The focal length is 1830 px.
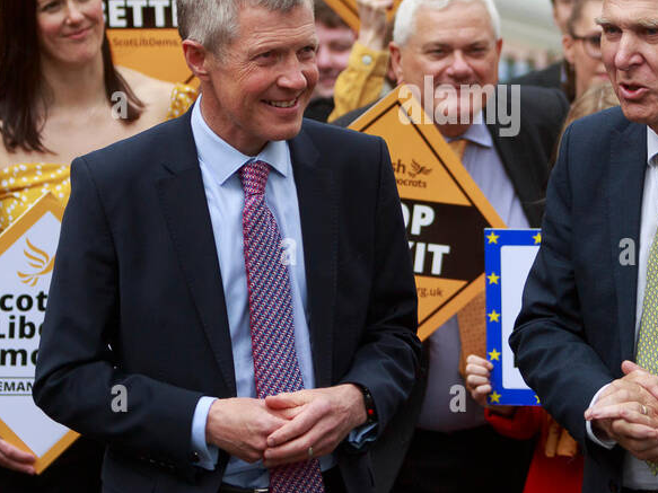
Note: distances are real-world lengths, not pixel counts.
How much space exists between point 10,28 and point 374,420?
217 cm

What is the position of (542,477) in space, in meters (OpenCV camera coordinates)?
(0.66, 0.71, 5.65)

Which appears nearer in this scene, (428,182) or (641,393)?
(641,393)

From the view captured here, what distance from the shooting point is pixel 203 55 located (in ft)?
14.3

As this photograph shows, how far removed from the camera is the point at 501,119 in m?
6.24

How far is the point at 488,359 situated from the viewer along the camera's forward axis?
5553 mm

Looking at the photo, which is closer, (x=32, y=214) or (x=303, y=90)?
(x=303, y=90)

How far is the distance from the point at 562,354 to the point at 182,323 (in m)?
0.90

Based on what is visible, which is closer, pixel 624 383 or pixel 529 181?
pixel 624 383

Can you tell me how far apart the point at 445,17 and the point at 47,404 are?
2330 mm

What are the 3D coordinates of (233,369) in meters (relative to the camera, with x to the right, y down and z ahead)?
(-0.22, 0.29, 4.34)

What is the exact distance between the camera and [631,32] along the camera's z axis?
13.8 ft

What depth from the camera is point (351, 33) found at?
27.9ft

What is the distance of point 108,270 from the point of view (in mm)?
4380

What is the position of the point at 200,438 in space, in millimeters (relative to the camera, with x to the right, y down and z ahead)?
(-292, 437, 4229)

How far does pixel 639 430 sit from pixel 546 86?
365cm

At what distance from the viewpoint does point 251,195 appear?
4.41m

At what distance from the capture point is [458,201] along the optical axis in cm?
590

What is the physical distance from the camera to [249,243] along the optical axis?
439 centimetres

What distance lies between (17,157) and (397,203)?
1692 millimetres

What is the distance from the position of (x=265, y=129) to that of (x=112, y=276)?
51 cm
